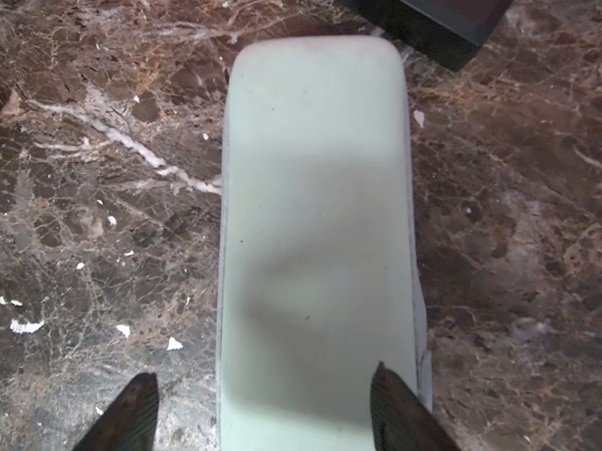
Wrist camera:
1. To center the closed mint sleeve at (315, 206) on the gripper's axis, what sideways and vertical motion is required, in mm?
Move the gripper 20 mm to the right and 24 mm up.
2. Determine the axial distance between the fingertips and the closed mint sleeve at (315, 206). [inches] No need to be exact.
About 2 in.
